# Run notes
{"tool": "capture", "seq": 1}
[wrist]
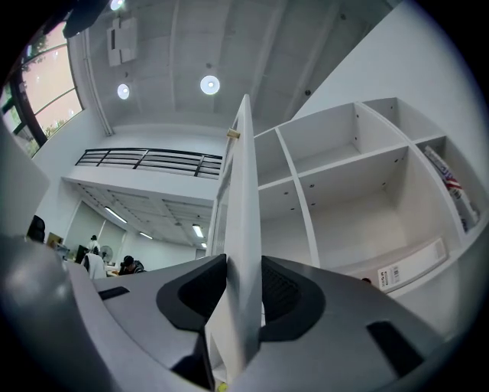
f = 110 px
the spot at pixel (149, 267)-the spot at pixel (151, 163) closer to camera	spot at pixel (151, 163)
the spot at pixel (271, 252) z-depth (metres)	0.5
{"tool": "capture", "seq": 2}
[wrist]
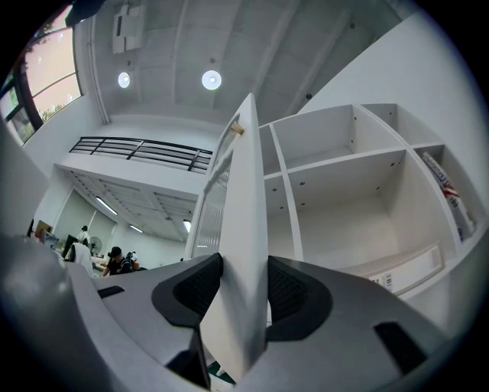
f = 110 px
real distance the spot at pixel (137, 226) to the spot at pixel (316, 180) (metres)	7.1
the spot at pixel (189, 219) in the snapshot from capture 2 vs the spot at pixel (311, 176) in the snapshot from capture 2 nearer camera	spot at pixel (311, 176) in the snapshot from capture 2
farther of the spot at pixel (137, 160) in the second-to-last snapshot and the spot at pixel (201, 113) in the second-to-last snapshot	spot at pixel (201, 113) in the second-to-last snapshot
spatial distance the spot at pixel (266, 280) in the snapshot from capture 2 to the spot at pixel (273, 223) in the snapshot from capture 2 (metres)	0.4
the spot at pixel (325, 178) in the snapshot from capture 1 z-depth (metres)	0.3
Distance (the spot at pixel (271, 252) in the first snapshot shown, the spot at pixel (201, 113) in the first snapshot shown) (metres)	4.7
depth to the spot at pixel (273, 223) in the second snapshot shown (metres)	0.5
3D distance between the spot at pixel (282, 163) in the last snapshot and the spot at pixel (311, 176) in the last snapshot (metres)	0.1
